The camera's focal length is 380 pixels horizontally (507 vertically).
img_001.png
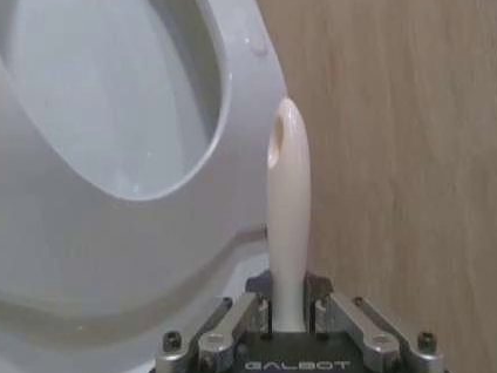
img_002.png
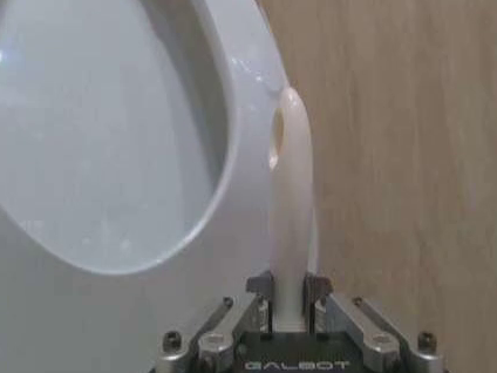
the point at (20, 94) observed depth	30.7 cm.
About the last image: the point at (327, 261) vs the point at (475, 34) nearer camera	The point at (475, 34).
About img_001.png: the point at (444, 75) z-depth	61.3 cm.
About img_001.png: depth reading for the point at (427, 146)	63.9 cm.
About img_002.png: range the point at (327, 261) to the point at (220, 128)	46.2 cm.
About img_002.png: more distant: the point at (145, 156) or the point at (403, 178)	The point at (403, 178).
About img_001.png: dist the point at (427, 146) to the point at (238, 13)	40.2 cm.
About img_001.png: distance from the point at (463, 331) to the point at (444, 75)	32.2 cm.
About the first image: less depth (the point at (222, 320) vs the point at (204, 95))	The point at (222, 320).
